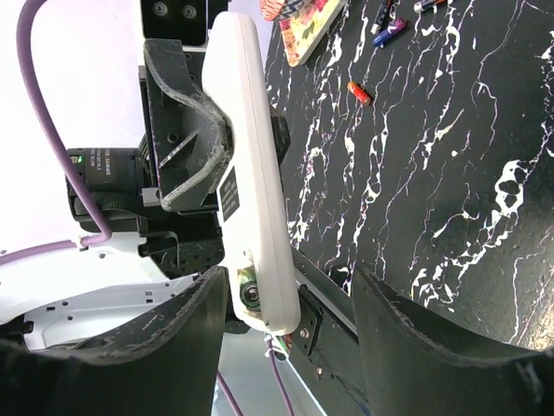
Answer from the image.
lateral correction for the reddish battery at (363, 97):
right
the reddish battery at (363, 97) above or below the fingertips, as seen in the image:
above
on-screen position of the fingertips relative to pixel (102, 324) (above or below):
above
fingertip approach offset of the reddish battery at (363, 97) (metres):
0.316
